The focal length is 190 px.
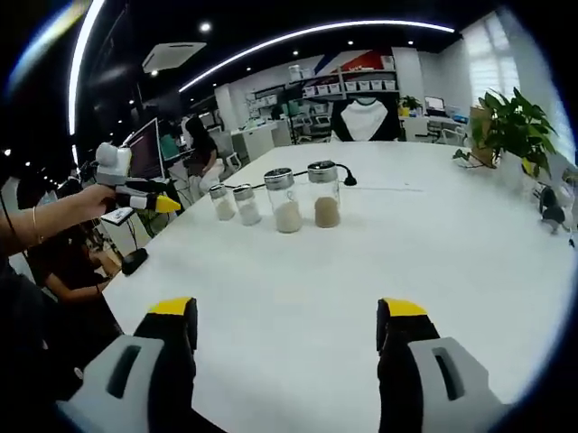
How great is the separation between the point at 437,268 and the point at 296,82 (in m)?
5.342

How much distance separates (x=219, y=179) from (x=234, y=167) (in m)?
0.305

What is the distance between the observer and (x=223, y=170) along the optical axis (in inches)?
83.49

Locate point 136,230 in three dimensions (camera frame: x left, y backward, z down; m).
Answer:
(1.547, -1.522, 0.148)

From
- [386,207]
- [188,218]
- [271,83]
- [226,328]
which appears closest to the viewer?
[226,328]

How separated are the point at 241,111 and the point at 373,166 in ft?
19.211

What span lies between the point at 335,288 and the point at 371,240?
120 millimetres

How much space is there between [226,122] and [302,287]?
621.4cm

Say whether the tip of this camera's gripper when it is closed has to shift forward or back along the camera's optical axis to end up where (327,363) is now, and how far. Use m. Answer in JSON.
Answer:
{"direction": "forward", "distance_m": 0.035}

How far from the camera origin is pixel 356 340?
0.584 feet

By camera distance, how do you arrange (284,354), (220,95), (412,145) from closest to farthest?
(284,354) < (412,145) < (220,95)

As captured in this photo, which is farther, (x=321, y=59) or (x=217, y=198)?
(x=321, y=59)

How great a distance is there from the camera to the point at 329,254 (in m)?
0.313

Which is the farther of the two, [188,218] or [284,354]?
[188,218]

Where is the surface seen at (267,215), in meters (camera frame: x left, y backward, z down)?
(0.046, -0.470, -0.003)

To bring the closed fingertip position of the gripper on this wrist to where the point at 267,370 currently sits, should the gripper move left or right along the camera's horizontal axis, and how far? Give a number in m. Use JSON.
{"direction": "left", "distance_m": 0.033}

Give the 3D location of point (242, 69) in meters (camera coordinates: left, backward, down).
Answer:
(1.254, -4.157, -4.194)

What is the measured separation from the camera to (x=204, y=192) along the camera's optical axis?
1973 mm

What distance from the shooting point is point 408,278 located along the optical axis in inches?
8.97

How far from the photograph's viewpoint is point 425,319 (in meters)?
0.068

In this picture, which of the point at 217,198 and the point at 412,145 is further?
the point at 412,145

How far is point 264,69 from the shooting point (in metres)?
4.272

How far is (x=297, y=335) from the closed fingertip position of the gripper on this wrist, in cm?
11.9

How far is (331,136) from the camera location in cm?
115.2

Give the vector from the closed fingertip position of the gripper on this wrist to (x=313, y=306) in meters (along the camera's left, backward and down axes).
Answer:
(-0.026, -0.108, 0.067)

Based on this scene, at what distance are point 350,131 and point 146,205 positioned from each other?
1.135 m

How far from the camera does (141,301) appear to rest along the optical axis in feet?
0.921
